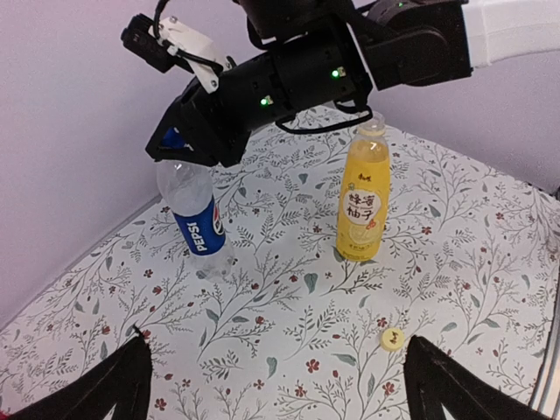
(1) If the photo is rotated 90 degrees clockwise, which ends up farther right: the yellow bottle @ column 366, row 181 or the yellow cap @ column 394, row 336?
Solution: the yellow bottle
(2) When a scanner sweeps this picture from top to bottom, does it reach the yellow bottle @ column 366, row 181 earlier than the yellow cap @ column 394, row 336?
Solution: yes
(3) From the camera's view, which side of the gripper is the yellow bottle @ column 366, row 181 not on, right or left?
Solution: left
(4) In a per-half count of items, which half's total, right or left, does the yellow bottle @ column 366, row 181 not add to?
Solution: left
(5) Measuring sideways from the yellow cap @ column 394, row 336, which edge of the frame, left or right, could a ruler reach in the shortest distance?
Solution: right
